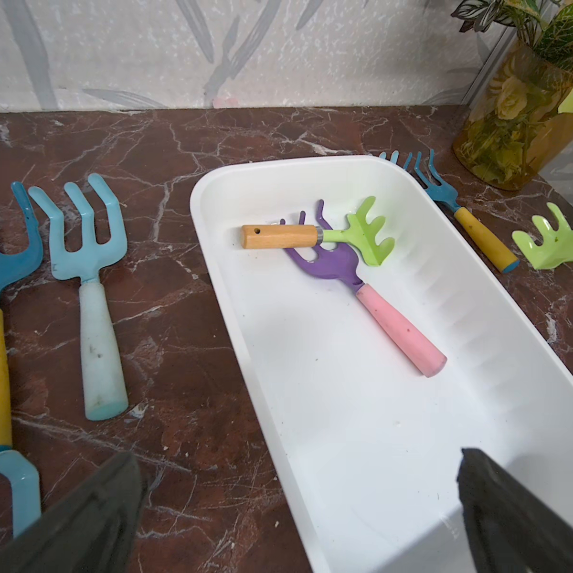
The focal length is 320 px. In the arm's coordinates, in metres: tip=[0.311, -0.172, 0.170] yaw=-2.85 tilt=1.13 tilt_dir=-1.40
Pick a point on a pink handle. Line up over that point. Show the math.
Pink handle: at (397, 322)
Going straight down, the gripper lands at: (241, 510)
Error right in the picture ~ 0.132 m
Error up in the picture ~ 0.141 m
Picture right, in the arm's axes = (cos(yaw), sin(yaw)) = (cos(-2.85), sin(-2.85)) = (-0.958, -0.287)
Picture up, in the arm's axes = (-sin(yaw), cos(yaw)) = (0.287, -0.958)
Move = error right * picture right + error up * picture up = 0.132 * (-0.958, -0.287) + 0.141 * (0.287, -0.958) = (-0.086, -0.173) m
New position = tip + move = (0.311, -0.172) + (-0.086, -0.173) = (0.225, -0.345) m
Distance to move = sqrt((-0.086)**2 + (-0.173)**2) = 0.193 m
Lined up already (within 0.02 m)? 0.193 >= 0.02, so no
